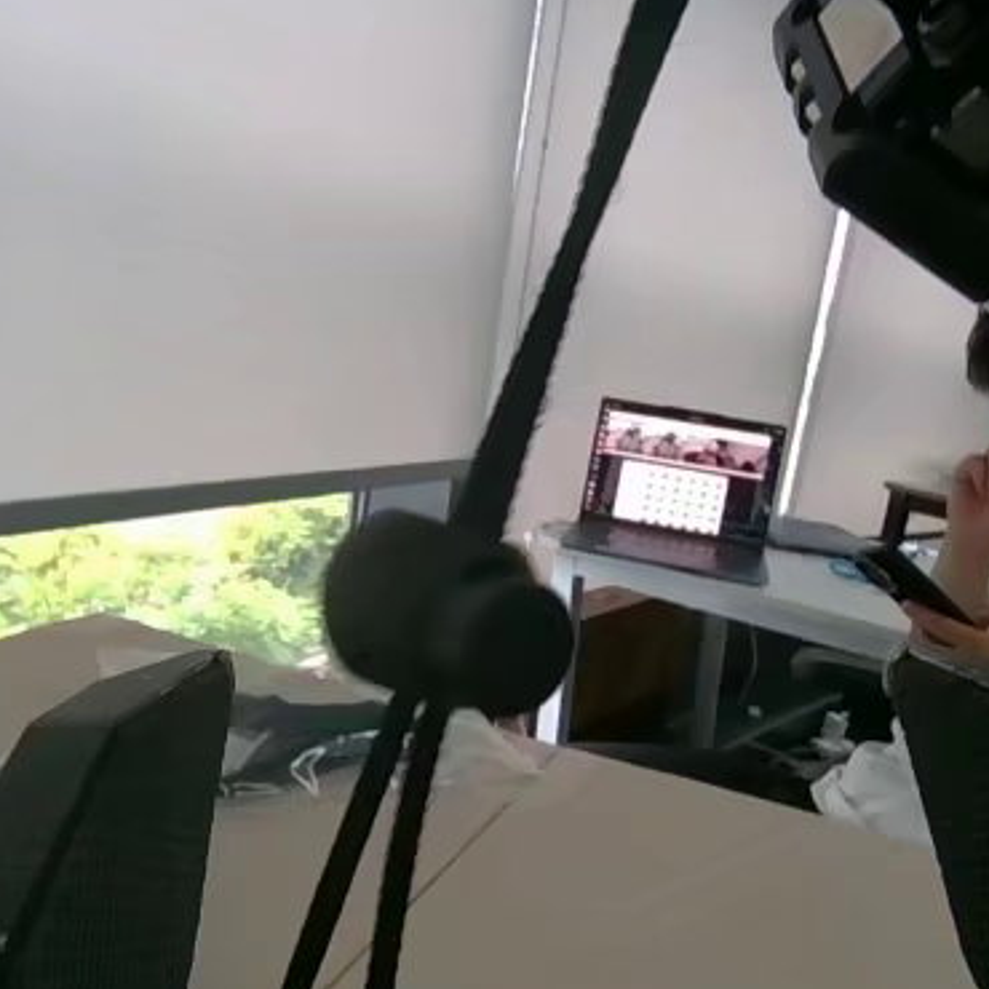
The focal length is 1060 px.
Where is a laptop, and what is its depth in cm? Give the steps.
Location: (682, 479)
Edge pixels: (589, 470), (770, 506)
Size in the image = sqrt((770 - 589)**2 + (506 - 470)**2) = 185 px
Actual size ~ 26.4 cm
Depth = focal length * actual size / size in the image = 1060 * 26.4 / 185 = 151.3 cm
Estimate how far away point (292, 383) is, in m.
1.076
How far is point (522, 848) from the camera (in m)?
0.499
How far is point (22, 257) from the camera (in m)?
0.774
